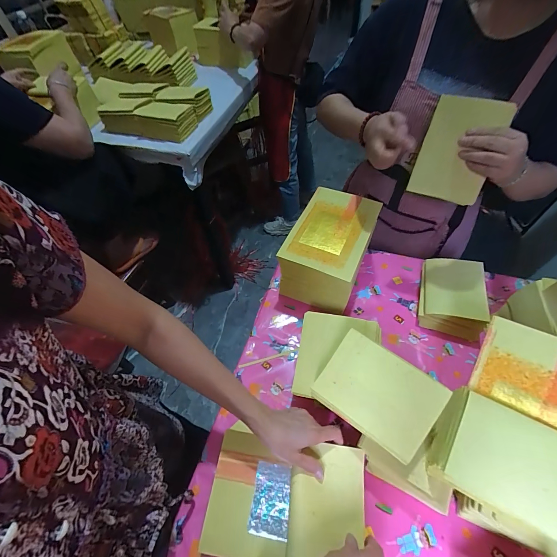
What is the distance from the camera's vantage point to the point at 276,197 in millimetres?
1692

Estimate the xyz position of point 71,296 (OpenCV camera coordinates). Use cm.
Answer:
(-19.2, 1.6, 26.8)

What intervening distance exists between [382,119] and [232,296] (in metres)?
1.221

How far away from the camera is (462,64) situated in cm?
54.0

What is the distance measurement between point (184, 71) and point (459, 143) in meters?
1.162

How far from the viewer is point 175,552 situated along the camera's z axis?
44.5 centimetres

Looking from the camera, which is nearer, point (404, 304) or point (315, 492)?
point (315, 492)

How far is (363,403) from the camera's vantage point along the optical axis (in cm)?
43.5

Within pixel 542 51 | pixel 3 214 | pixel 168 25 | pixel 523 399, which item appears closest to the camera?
pixel 3 214

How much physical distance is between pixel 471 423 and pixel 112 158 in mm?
1187

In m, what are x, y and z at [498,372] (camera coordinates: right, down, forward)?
(0.317, 0.136, 0.418)

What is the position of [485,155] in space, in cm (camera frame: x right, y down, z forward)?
(32.3, -19.1, 45.3)

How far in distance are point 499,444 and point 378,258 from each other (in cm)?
45.7

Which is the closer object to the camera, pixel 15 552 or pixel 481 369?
pixel 15 552

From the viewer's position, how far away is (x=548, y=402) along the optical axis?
15.53 inches

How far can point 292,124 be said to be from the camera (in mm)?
1379

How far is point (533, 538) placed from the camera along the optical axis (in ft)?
1.270

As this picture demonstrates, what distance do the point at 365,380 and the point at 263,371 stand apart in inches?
9.17

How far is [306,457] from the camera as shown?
1.448 ft

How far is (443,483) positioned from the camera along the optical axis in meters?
0.423

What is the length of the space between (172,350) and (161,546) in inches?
9.91

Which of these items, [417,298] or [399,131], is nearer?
[399,131]

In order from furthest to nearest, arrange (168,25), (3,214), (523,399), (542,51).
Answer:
(168,25)
(542,51)
(523,399)
(3,214)
